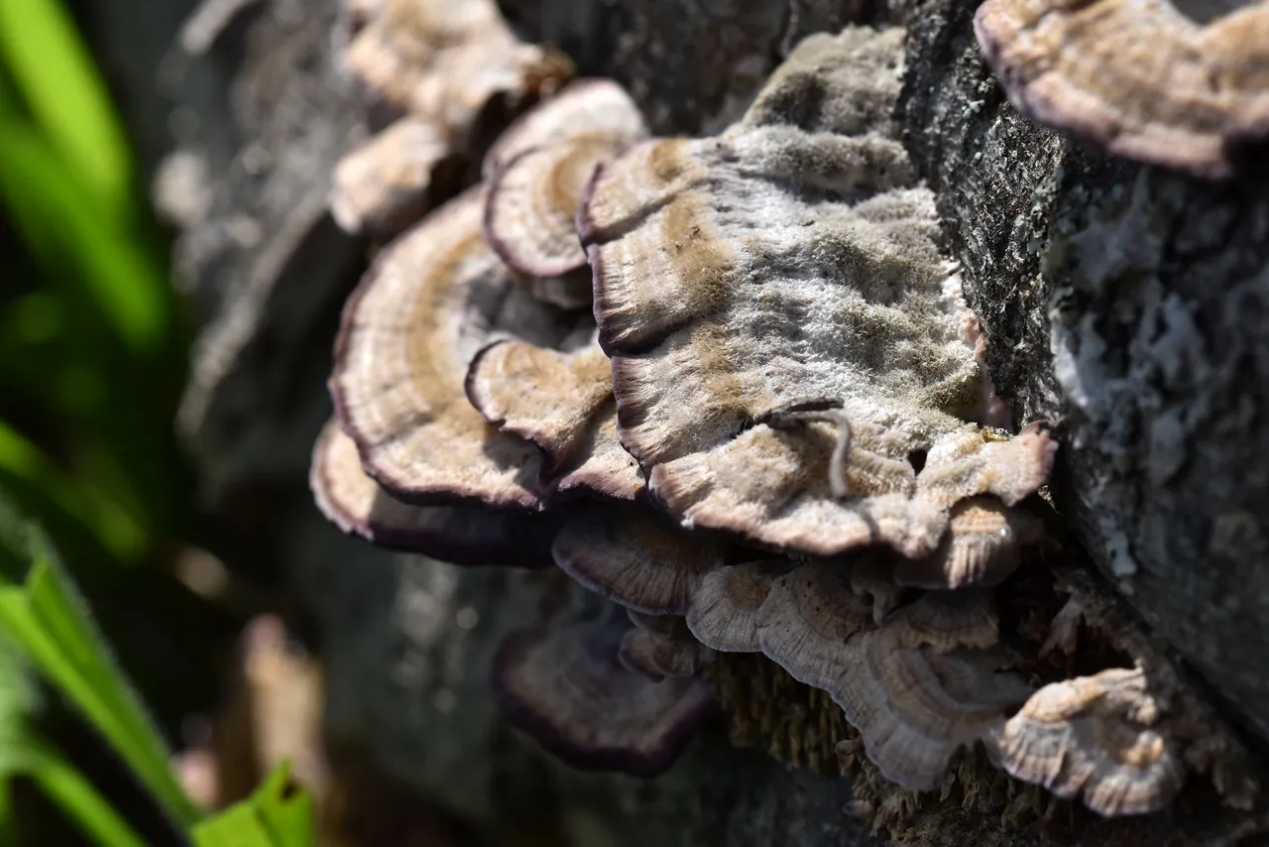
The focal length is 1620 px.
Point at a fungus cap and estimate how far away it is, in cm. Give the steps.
Location: (793, 319)
Opposite edges: (737, 125), (858, 544)
Apparent size = √((858 - 737)² + (544 - 125)²) = 436 px
Real size ≈ 3.2 cm
Distance = focal length × real size / apparent size = 1620 × 3.2 / 436 = 11.9 cm
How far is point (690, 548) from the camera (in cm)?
12.2
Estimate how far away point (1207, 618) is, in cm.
10.8
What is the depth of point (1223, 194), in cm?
10.2
